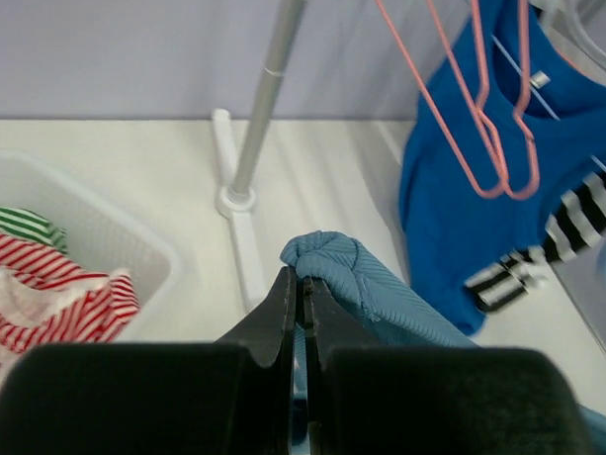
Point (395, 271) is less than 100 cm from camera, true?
Yes

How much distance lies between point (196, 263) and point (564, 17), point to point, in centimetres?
Around 59.9 cm

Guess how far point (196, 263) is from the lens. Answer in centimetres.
Around 53.9 cm

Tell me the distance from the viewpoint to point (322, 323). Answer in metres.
Around 0.088 m

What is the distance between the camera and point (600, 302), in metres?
Around 0.714 m

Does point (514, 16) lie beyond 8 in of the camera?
Yes

